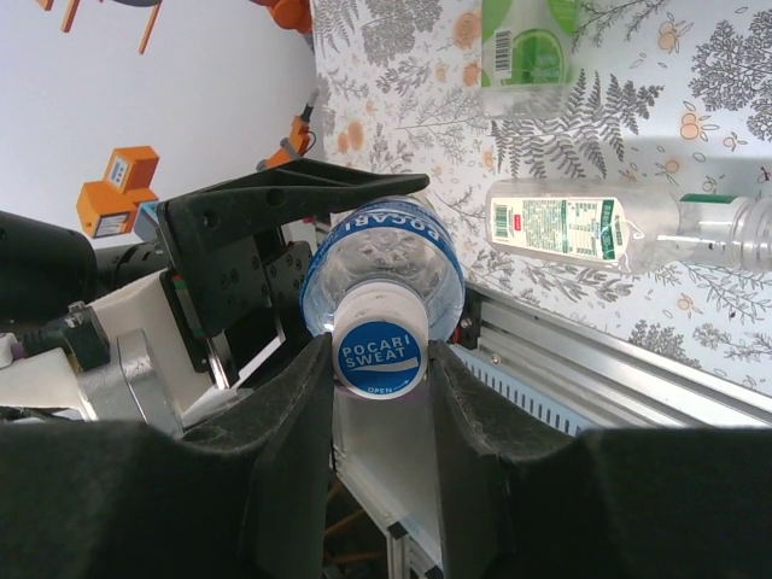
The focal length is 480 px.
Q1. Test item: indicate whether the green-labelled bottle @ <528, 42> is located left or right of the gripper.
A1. Hmm, right.

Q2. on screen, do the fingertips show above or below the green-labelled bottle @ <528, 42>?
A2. In the image, the fingertips are below the green-labelled bottle @ <528, 42>.

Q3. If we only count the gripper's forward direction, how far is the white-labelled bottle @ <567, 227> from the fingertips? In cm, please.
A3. 16.2cm or so.

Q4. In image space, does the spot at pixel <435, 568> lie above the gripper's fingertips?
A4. No.

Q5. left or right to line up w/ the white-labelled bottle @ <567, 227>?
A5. Should be right.

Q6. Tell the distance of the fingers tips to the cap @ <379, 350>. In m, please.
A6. The cap @ <379, 350> is 0.011m away.

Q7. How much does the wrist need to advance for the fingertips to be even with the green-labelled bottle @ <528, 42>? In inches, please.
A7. 10.3in along the approach axis.

